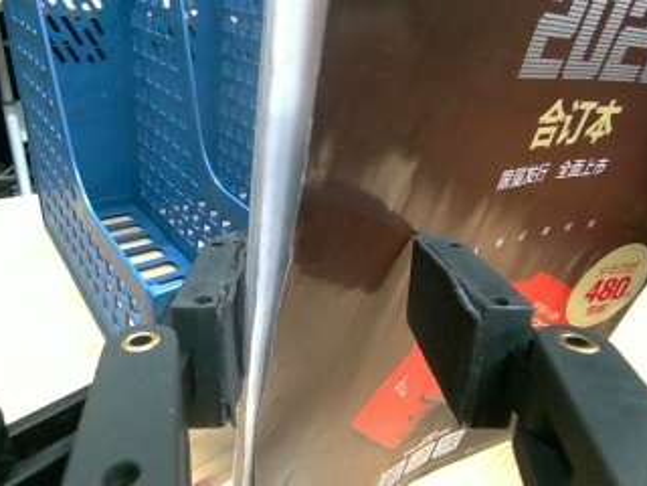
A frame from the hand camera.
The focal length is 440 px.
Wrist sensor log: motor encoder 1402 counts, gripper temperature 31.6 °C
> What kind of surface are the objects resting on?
They are on a pale, light-coloured tabletop.
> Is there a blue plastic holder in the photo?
Yes, there is.
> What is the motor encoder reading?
The motor encoder reads 1402 counts.
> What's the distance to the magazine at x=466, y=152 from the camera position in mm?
about 97mm
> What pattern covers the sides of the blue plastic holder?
Rows of small holes
